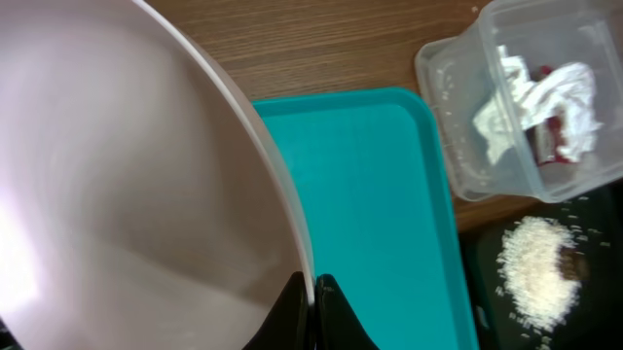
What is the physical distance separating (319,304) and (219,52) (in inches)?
12.10

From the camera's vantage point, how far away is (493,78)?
0.894ft

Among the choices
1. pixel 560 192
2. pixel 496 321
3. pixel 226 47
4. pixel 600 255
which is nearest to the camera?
pixel 560 192

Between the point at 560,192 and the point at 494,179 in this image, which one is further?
the point at 494,179

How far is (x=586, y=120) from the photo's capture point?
354 mm

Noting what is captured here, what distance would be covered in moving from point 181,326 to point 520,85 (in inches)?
16.26

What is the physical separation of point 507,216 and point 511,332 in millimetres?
136

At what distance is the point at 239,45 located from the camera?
0.325 m

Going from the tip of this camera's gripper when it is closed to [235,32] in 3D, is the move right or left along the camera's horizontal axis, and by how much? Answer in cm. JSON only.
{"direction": "left", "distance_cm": 7.9}

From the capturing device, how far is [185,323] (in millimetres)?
111

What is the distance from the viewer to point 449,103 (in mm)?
365

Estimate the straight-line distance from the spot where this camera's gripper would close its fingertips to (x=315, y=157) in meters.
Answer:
0.241

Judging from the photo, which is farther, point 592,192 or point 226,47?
point 592,192

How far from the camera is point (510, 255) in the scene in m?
0.376

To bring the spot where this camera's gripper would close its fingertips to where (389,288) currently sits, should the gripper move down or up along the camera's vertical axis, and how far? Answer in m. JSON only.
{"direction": "down", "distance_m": 0.086}

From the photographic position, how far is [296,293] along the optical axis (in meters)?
0.078

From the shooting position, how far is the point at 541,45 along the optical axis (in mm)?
407

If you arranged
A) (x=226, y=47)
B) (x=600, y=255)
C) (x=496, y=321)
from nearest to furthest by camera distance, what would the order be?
(x=226, y=47)
(x=496, y=321)
(x=600, y=255)

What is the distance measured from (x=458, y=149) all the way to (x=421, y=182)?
6.0 cm

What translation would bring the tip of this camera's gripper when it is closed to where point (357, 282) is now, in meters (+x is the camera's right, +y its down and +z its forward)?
(0.048, 0.078, 0.235)

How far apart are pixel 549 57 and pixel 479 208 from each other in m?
0.226

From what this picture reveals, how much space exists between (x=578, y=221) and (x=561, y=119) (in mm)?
148

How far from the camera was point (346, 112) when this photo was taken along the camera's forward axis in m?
0.341

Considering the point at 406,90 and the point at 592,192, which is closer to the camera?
the point at 406,90

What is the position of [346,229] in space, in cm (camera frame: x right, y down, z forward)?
(3.5, 5.6, 33.2)

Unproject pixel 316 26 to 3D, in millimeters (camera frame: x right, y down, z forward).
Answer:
(5, -165, 347)

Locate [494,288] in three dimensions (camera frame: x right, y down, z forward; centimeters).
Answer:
(21.3, 13.2, 36.8)
